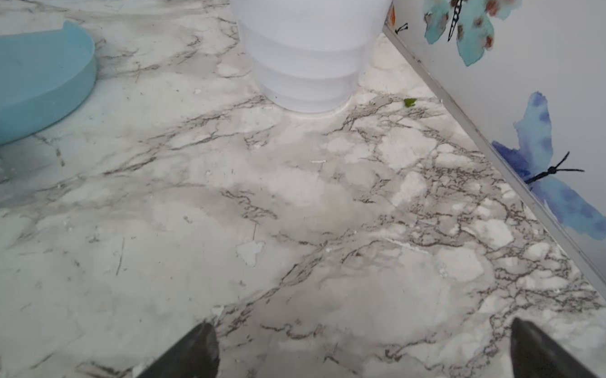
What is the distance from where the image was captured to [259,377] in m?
0.16

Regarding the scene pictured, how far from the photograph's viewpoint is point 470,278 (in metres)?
0.19

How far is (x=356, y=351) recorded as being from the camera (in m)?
0.17

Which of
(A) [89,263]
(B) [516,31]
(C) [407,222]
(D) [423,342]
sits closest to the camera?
(D) [423,342]

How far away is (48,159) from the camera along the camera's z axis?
0.753 feet

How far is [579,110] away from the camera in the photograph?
0.22 meters

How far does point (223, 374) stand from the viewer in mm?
163

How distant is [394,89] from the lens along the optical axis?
301mm

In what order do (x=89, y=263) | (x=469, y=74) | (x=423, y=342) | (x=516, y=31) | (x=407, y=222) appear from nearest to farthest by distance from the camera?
1. (x=423, y=342)
2. (x=89, y=263)
3. (x=407, y=222)
4. (x=516, y=31)
5. (x=469, y=74)

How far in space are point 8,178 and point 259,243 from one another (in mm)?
156

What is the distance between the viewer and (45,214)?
207 mm

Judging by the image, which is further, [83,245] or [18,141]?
[18,141]

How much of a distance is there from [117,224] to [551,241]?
0.30 meters

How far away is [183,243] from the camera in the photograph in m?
0.20

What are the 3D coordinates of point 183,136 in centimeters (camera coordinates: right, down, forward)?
(-8.7, -3.8, 24.8)

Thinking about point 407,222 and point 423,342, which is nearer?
point 423,342

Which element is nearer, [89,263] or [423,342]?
[423,342]

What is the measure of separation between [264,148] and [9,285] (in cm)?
15.1

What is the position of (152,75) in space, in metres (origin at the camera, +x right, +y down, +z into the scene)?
(-0.126, -0.092, 0.285)

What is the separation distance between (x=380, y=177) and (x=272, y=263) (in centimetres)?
10.4

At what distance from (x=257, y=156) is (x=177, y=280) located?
9.6 cm

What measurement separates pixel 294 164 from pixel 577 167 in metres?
0.25

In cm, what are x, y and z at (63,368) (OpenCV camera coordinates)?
(-10.6, 7.5, 16.5)
